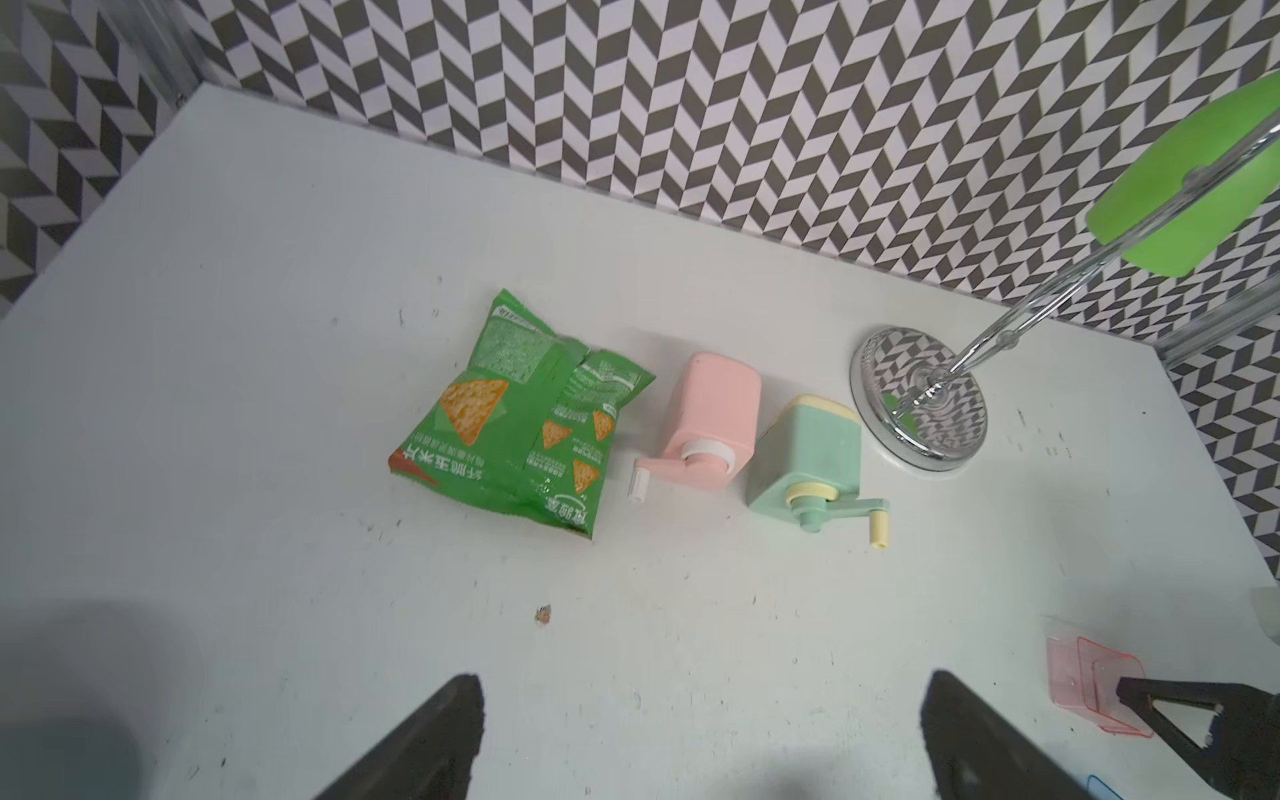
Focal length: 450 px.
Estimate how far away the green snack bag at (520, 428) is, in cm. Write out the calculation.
Actual span ≈ 13.0 cm
Edge pixels: (485, 509), (561, 335)
Span in pixels = √((561 - 485)² + (509 - 335)²) = 190 px
Depth = focal length · actual span / span in pixels = 450 · 13.0 / 190 = 30.8 cm
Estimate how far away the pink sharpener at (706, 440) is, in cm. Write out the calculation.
Actual span ≈ 6.0 cm
Edge pixels: (667, 420), (747, 462)
Span in pixels = √((747 - 667)² + (462 - 420)²) = 90 px
Depth = focal length · actual span / span in pixels = 450 · 6.0 / 90 = 30.0 cm
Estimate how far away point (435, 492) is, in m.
0.303
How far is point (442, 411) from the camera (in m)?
0.291
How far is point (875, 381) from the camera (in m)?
0.448
